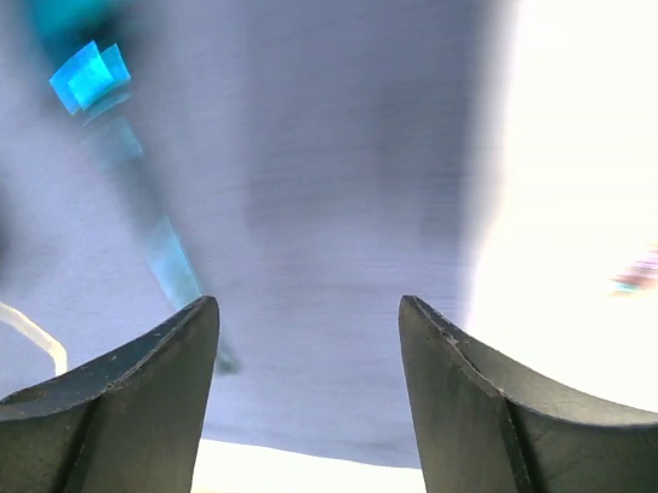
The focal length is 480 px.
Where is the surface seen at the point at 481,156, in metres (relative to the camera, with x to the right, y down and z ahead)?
(0.047, -0.028, 0.146)

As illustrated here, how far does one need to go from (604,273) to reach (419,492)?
0.208 m

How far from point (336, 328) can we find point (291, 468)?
0.525ft

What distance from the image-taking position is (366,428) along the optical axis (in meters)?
0.260

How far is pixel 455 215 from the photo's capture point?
0.160 metres

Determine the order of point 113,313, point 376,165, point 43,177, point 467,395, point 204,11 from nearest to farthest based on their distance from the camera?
point 467,395 → point 204,11 → point 376,165 → point 43,177 → point 113,313

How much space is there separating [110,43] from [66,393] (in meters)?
0.111

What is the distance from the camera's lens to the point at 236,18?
131 millimetres

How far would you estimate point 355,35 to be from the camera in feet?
0.421

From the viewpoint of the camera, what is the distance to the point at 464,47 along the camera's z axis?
0.414 ft

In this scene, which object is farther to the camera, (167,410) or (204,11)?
(204,11)

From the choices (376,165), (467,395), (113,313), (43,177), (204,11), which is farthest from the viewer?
(113,313)

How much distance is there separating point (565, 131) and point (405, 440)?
18.8 cm

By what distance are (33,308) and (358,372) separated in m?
0.172

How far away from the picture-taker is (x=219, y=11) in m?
0.130

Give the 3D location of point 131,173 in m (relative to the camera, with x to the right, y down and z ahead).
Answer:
(-0.073, -0.027, 0.173)

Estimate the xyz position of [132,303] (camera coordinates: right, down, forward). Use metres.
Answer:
(-0.094, 0.027, 0.226)

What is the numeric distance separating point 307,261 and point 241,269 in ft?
0.096

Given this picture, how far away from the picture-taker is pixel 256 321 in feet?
0.709

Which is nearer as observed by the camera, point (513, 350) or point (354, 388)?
point (513, 350)

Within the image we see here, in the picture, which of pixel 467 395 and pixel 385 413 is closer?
pixel 467 395

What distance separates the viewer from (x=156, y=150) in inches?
6.45

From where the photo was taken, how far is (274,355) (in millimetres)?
232
